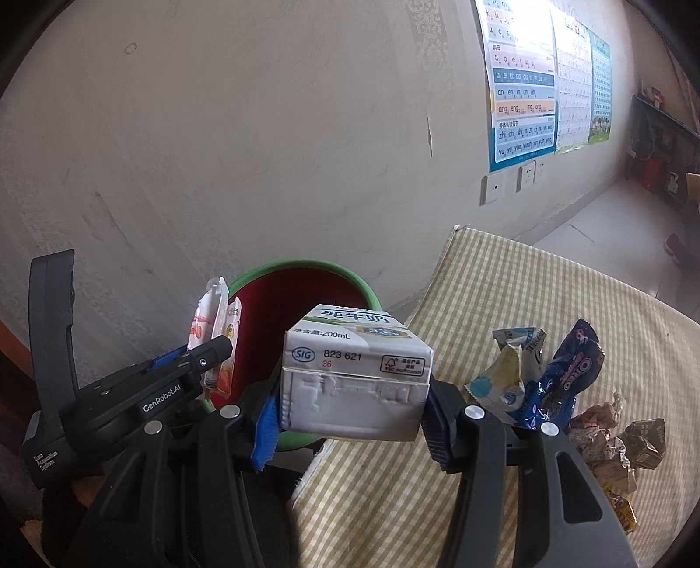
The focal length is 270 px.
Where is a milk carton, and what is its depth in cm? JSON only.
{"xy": [354, 372], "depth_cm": 8.6}
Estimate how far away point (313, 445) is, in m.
0.218
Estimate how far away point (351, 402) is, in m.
0.086
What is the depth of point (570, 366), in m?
0.177
